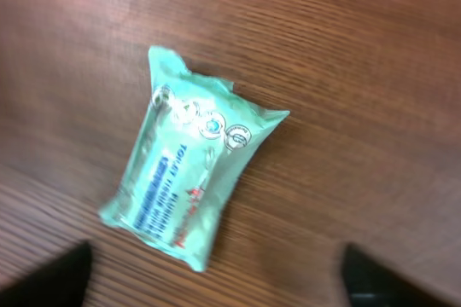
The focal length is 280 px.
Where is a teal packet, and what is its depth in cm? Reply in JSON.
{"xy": [205, 130], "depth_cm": 14.3}
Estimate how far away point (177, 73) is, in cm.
14.8
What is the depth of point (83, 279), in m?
0.09
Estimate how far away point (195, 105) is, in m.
0.14
